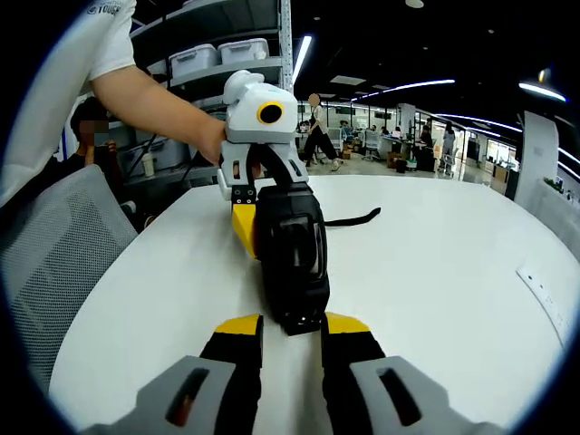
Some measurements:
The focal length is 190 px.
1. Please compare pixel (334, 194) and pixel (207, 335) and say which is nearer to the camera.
pixel (207, 335)
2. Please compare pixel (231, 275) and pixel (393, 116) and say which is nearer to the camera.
pixel (231, 275)
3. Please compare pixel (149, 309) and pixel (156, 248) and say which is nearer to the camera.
pixel (149, 309)
